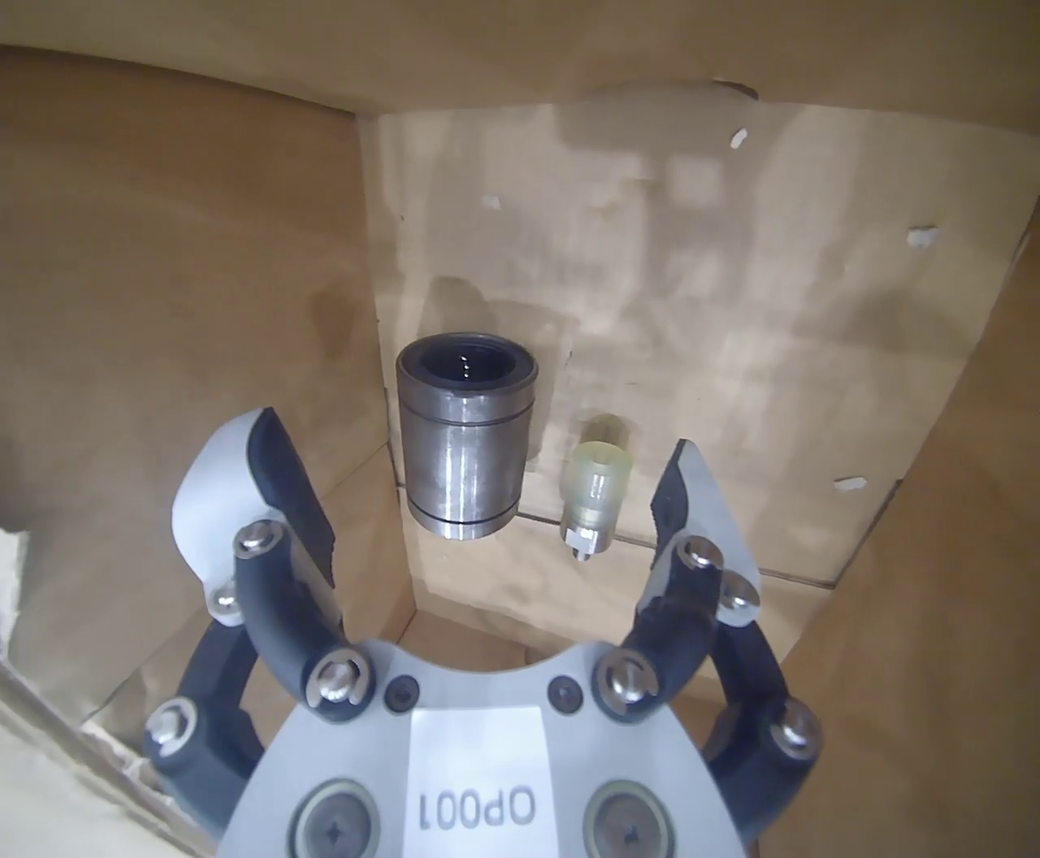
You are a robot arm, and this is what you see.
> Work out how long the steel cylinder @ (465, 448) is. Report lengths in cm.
7.8 cm.
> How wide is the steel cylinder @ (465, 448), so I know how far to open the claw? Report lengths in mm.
45 mm.
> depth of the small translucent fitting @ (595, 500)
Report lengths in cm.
16.5 cm.
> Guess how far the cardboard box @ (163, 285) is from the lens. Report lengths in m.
0.097 m.
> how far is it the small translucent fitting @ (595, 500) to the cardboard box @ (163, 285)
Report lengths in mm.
162 mm.
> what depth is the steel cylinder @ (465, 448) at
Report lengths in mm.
129 mm.
